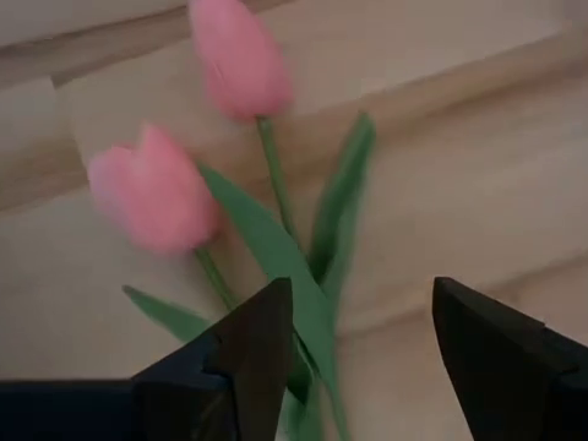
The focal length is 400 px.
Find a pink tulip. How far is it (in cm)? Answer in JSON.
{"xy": [148, 189], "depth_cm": 13.9}
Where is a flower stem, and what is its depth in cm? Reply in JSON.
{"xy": [262, 121], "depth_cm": 16.0}
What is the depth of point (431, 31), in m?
0.160
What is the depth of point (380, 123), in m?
0.163
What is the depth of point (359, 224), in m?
0.168
